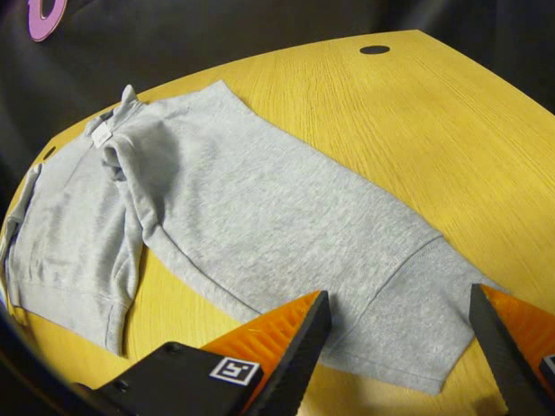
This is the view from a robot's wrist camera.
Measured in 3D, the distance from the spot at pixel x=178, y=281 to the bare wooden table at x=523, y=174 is 30.5 cm.
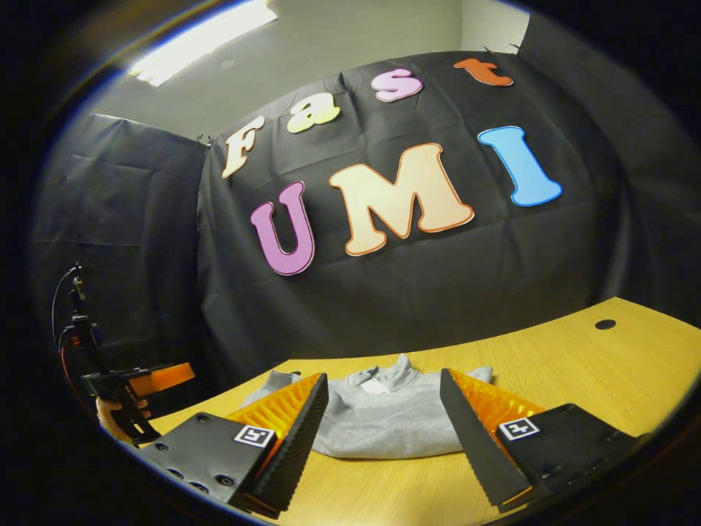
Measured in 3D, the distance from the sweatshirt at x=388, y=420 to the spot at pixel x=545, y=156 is 86.8 cm.
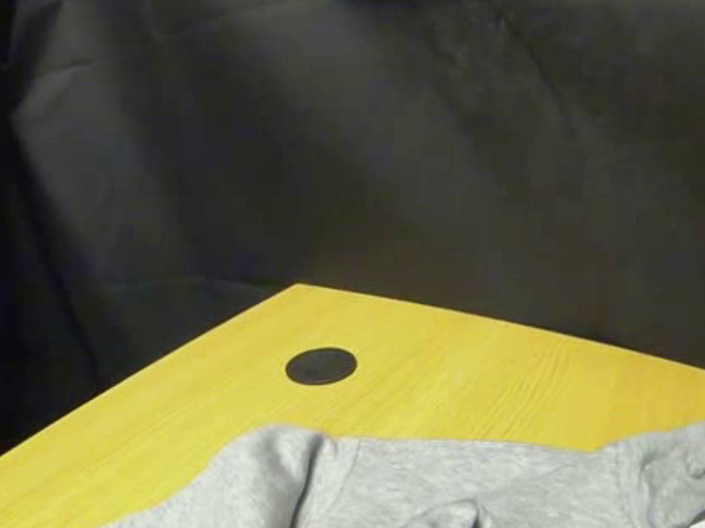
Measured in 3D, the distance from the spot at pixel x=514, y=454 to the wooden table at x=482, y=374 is 12.0 cm.
